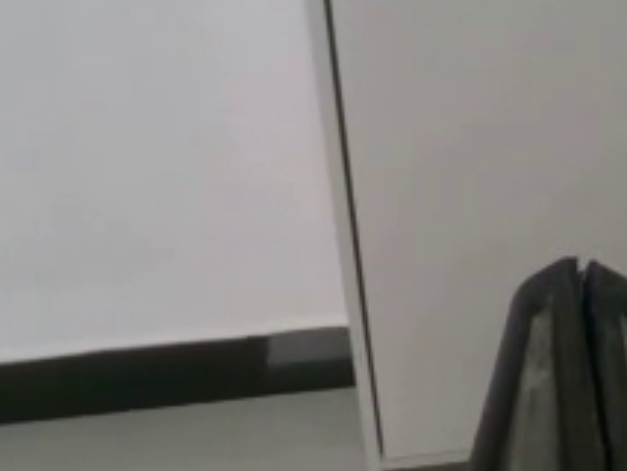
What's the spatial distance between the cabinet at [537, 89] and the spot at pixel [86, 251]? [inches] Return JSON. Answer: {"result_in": 16.6}
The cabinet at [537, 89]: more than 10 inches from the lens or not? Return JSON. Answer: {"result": true}
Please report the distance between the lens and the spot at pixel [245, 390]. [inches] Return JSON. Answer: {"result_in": 32.7}
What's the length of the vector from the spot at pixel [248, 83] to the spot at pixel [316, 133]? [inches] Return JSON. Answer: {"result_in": 2.3}
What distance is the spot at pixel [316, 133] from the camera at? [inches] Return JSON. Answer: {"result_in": 28.8}
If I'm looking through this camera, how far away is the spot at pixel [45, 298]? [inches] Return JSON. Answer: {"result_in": 31.3}
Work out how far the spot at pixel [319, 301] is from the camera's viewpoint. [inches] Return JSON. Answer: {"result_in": 31.4}
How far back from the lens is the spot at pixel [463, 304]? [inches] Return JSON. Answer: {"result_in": 21.1}
